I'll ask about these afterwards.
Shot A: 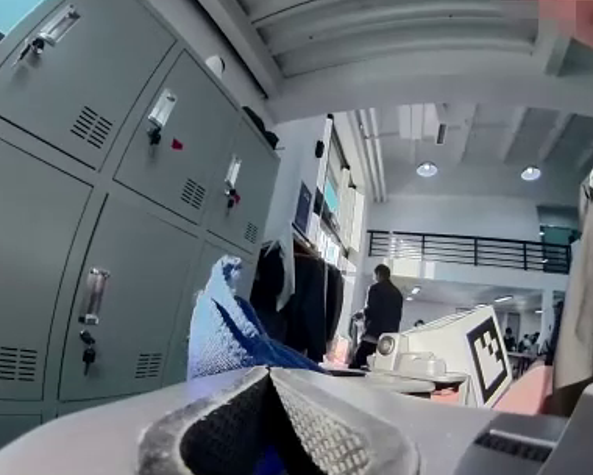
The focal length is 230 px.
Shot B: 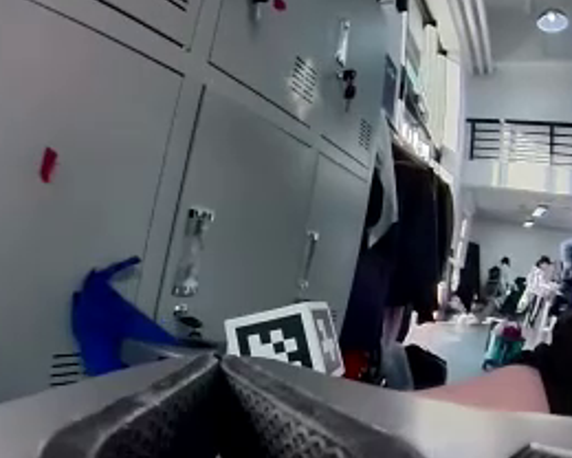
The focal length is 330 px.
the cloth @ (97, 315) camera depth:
282 mm
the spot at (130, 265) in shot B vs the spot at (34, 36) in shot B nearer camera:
the spot at (34, 36) in shot B
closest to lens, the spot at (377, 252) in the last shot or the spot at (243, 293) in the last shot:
the spot at (243, 293) in the last shot
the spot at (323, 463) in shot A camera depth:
62 mm
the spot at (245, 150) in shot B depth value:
437 mm
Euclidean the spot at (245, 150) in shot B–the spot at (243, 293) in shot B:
208 mm
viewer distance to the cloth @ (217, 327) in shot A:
95 mm
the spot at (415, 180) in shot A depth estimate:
5410 mm
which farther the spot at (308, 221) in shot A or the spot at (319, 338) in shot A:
the spot at (308, 221) in shot A
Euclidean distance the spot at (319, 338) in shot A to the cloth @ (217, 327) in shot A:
1473 mm
